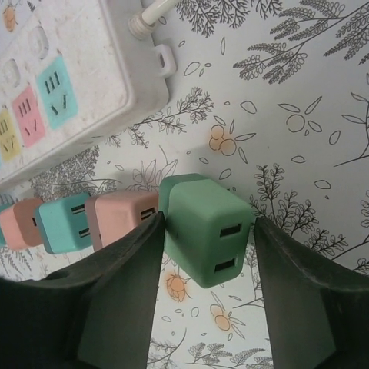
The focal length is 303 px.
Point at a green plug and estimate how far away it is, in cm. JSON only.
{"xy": [207, 222], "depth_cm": 12.3}
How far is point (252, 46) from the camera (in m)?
0.136
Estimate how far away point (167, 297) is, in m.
0.209
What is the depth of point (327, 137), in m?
0.126
